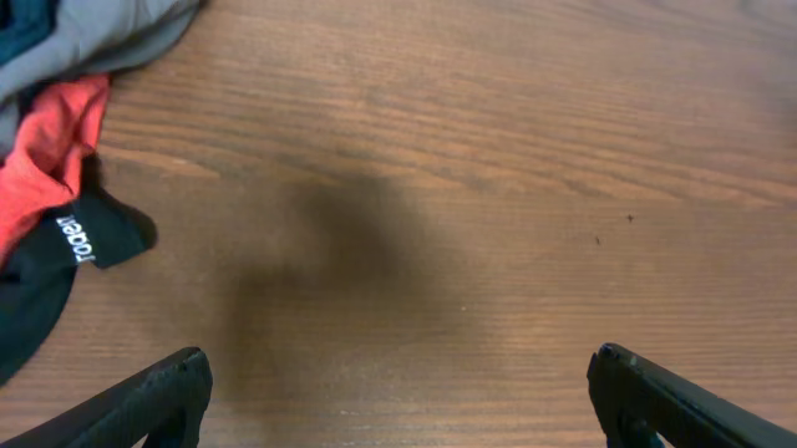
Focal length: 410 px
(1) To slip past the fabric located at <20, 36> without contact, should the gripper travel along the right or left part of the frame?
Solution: right
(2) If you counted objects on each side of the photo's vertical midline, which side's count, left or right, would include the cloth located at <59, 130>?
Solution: left
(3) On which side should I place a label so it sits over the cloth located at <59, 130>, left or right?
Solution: left
